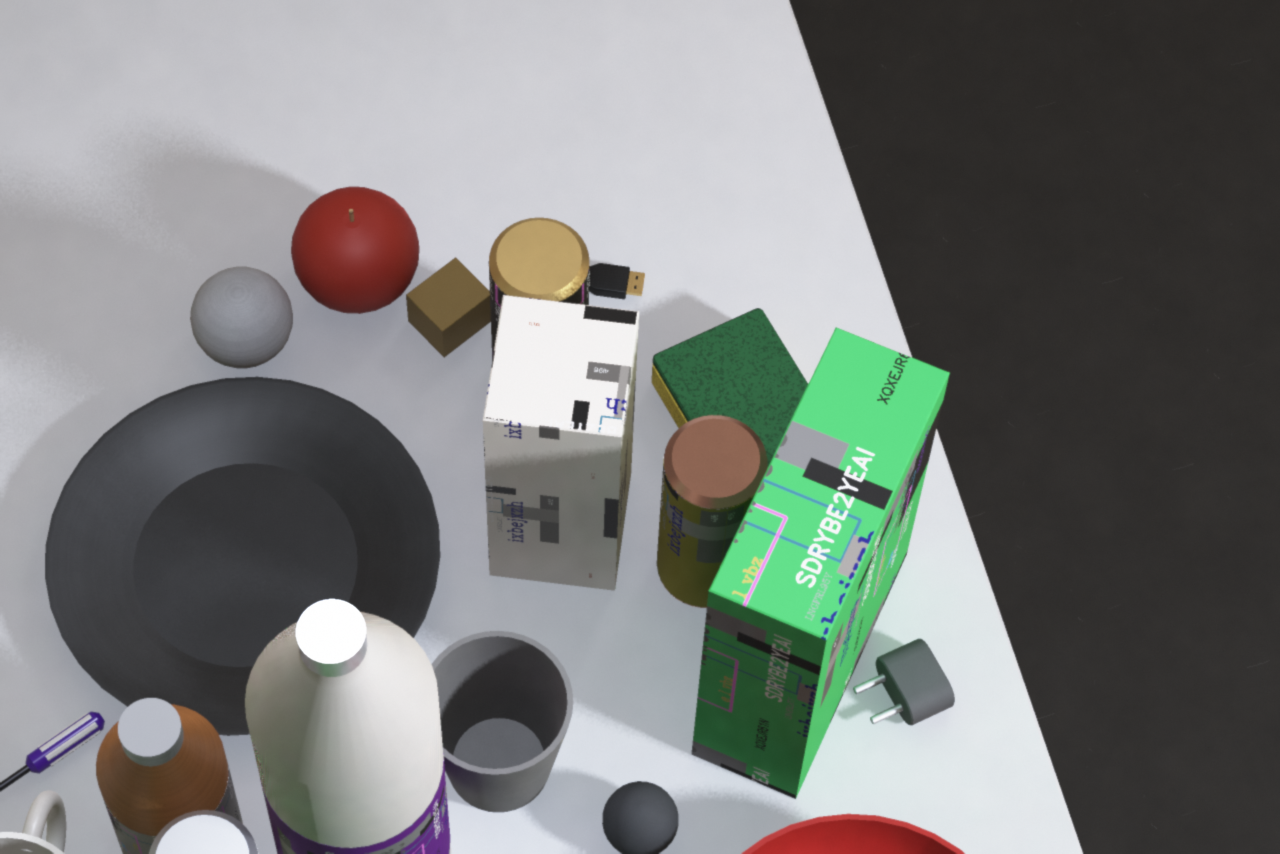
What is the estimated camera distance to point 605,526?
167.4 centimetres

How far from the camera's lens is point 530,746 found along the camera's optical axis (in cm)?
170.0

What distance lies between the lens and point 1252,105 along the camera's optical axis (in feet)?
8.870

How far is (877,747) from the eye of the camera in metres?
1.709

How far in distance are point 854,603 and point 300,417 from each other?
14.51 inches

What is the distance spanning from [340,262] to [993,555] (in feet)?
2.902

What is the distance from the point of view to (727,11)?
1.919 metres

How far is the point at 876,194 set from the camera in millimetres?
2655

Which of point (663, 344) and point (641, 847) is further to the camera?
point (663, 344)

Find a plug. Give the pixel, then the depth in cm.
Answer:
(615,281), 182.4 cm

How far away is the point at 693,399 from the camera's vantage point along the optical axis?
1.766m

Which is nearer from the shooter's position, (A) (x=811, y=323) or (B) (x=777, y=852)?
(B) (x=777, y=852)

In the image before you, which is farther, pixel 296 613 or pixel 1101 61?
pixel 1101 61

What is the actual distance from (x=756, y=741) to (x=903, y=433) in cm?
19.7

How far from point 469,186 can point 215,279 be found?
17.2 centimetres

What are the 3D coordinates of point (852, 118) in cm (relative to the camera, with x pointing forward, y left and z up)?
(268.8, -17.8, 25.8)

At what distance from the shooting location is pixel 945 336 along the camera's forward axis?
2.597 meters

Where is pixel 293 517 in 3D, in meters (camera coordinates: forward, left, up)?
(1.757, 0.190, -0.050)
